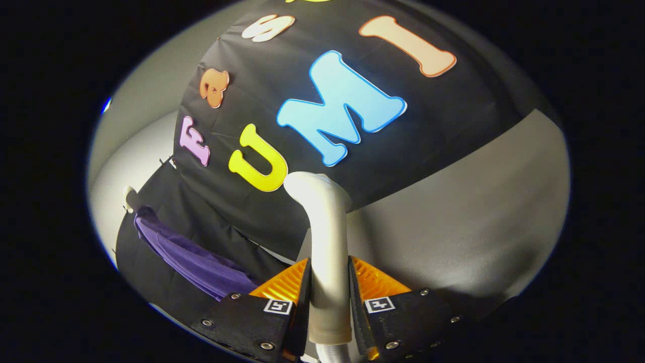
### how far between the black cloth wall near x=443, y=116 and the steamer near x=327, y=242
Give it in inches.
The straight-line distance between the black cloth wall near x=443, y=116 and the steamer near x=327, y=242 is 19.7in.

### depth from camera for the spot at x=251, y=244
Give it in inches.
The camera sees the spot at x=251, y=244 at a depth of 39.3in.

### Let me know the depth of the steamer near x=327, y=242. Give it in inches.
The distance between the lens and the steamer near x=327, y=242 is 5.1in.

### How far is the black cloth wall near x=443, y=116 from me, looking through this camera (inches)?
Measured from the camera, the black cloth wall near x=443, y=116 is 13.8in away.

